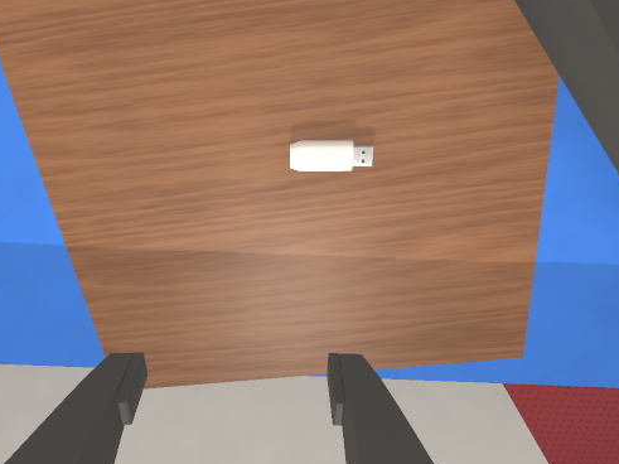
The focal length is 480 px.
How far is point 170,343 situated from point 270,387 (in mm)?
514

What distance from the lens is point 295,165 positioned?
0.960 ft

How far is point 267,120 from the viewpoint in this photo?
0.290 metres

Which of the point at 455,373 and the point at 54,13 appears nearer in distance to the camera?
the point at 54,13

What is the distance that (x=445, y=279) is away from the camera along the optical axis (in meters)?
0.339

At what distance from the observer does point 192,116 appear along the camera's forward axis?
0.287m

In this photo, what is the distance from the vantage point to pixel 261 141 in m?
0.295

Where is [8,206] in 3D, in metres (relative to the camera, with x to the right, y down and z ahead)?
(-0.198, -0.017, 0.305)

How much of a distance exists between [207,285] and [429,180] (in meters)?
0.164

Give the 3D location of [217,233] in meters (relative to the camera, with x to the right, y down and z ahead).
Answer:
(-0.062, 0.001, 0.319)

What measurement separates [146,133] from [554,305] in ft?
0.985

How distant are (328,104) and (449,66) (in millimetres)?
70

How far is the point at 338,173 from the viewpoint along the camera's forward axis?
30.5 centimetres

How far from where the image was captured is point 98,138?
290mm

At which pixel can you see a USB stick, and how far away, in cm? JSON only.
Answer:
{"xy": [329, 155], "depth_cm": 29.0}

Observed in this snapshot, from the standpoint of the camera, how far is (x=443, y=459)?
28.24 inches
